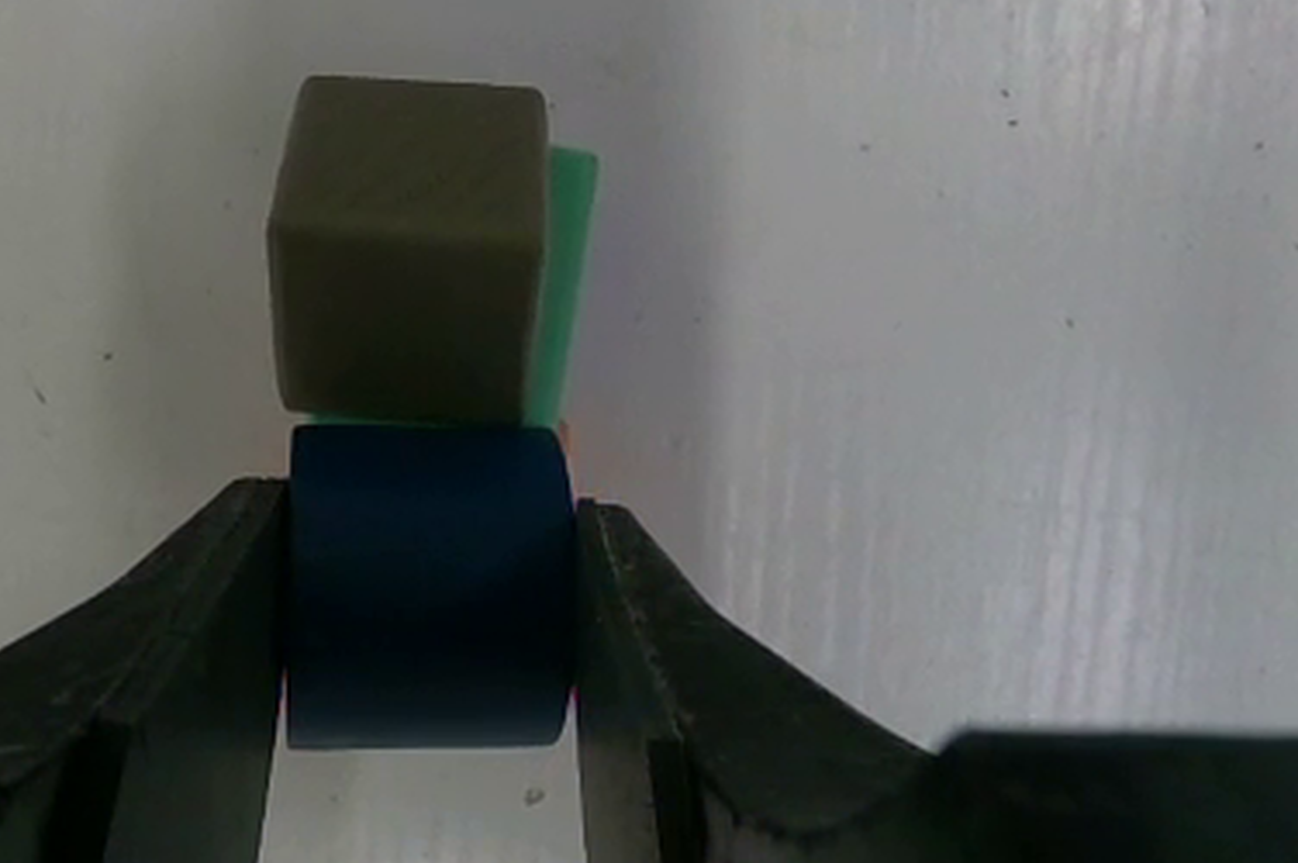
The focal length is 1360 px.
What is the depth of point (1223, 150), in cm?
20.5
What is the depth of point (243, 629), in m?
0.119
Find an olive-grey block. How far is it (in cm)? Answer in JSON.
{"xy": [409, 188], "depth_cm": 14.2}
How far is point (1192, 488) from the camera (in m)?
0.207
